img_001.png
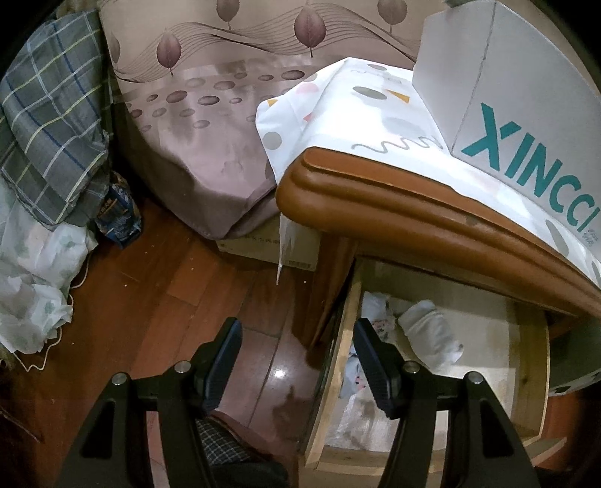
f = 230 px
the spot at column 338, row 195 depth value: 10.3 cm
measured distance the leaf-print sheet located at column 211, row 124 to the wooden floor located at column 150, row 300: 50.0 cm
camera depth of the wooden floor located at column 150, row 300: 56.4 cm
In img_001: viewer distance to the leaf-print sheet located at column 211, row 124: 40.5 cm
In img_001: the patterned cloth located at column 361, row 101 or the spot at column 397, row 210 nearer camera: the spot at column 397, row 210
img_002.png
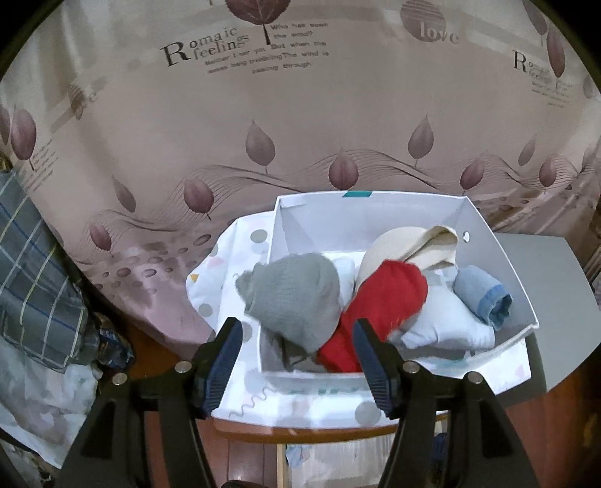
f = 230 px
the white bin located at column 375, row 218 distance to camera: 32.2 cm
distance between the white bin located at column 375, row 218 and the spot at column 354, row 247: 6.5 cm
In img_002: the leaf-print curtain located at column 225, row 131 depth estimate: 33.7 cm
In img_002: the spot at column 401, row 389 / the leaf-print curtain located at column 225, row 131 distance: 41.0 cm
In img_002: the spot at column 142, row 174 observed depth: 34.5 cm
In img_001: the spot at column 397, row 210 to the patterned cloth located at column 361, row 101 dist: 11.2 cm
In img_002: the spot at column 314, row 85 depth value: 27.5 cm
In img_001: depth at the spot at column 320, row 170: 10.1 cm
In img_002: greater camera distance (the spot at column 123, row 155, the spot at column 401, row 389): the spot at column 123, row 155
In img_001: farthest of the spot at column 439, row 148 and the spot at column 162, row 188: the spot at column 162, row 188
